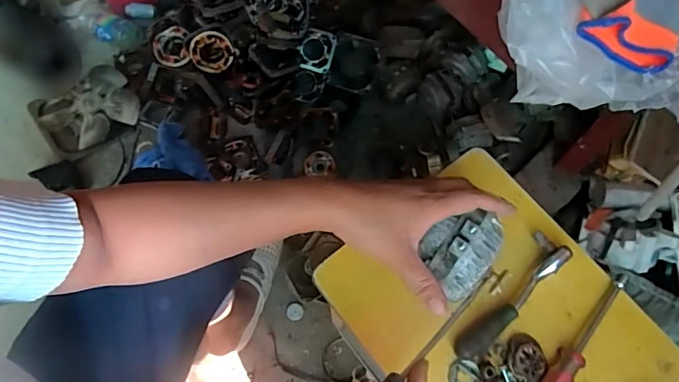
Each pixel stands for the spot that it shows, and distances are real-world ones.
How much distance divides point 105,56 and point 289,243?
617mm

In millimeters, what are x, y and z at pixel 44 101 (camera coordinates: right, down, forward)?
(-609, -184, 998)

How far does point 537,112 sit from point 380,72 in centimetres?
34.2

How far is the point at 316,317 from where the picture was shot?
903mm

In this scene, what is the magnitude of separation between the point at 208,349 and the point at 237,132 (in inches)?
18.19

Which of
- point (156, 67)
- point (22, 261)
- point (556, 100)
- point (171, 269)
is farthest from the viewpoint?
point (156, 67)

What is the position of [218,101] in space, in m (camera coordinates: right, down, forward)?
(-0.230, -0.170, 0.925)

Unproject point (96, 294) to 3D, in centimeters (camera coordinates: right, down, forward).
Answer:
(-22.6, 9.6, 45.2)

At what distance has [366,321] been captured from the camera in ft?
1.59

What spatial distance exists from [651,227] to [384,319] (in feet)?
2.00

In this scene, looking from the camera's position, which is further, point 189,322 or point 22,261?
point 189,322

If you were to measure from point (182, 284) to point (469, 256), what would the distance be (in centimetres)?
27.0

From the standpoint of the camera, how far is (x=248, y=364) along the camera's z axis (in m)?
0.87

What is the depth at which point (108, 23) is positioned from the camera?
3.452 ft

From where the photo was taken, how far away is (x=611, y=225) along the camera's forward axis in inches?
34.03

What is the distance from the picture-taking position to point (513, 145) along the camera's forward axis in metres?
1.03

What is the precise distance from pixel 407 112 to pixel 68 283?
77.9 cm

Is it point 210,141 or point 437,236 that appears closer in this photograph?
point 437,236

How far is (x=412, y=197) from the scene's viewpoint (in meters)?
0.41

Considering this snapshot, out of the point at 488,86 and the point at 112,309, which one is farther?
the point at 488,86

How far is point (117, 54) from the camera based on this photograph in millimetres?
1061

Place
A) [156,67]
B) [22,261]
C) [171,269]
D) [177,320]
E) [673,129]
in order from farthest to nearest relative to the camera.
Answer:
[156,67] → [673,129] → [177,320] → [171,269] → [22,261]

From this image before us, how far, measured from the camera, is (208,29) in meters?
0.91
